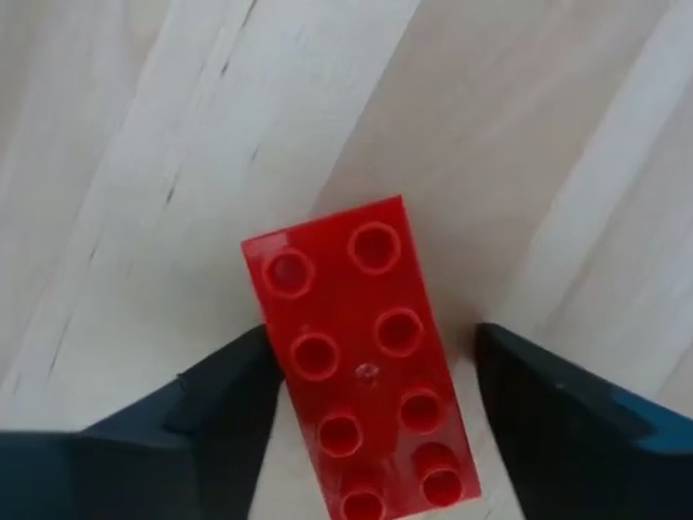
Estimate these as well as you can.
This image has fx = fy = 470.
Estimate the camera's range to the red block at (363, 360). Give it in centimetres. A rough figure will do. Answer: roughly 9 centimeters
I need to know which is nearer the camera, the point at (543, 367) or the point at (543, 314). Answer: the point at (543, 367)
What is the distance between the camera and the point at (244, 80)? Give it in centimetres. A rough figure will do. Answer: roughly 9 centimeters
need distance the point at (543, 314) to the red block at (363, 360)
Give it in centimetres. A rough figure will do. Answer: roughly 4 centimeters
